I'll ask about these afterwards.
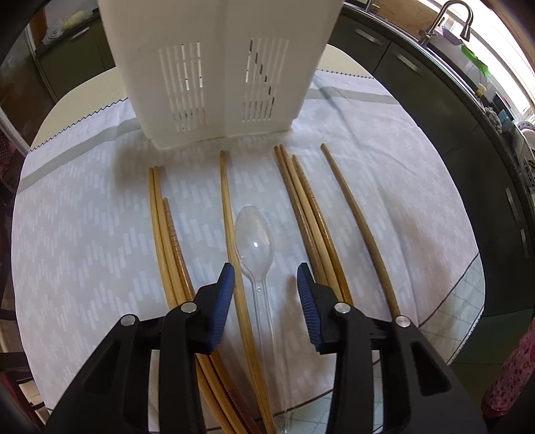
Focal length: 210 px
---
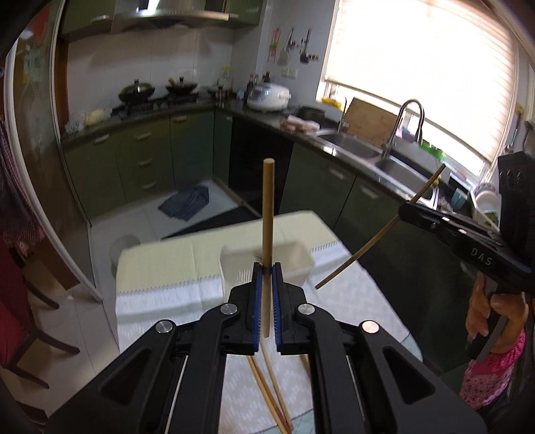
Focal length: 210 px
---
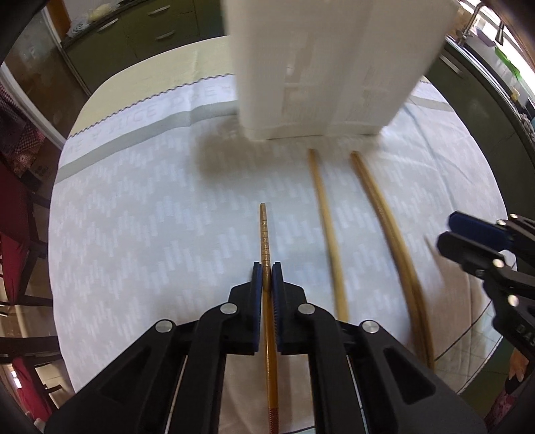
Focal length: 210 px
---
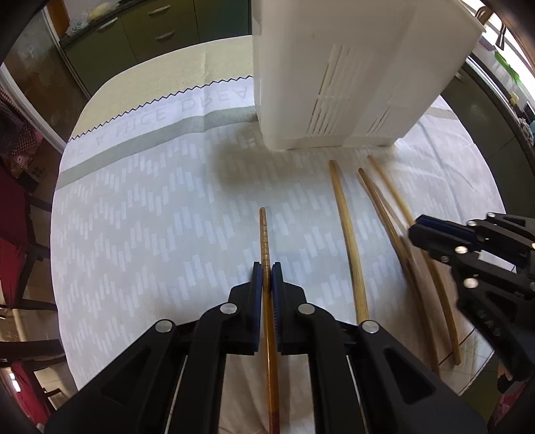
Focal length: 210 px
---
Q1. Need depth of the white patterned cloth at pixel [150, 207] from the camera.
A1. 140 mm

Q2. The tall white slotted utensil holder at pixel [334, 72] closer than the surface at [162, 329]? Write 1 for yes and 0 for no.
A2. 0

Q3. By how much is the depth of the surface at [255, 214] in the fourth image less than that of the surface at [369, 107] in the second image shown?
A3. 991 mm

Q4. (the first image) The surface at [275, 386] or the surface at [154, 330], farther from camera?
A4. the surface at [275, 386]

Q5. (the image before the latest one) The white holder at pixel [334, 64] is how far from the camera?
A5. 88 mm

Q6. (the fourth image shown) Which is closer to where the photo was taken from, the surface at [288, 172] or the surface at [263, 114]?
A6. the surface at [263, 114]

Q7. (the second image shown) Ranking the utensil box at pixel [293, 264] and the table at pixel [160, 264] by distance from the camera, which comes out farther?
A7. the table

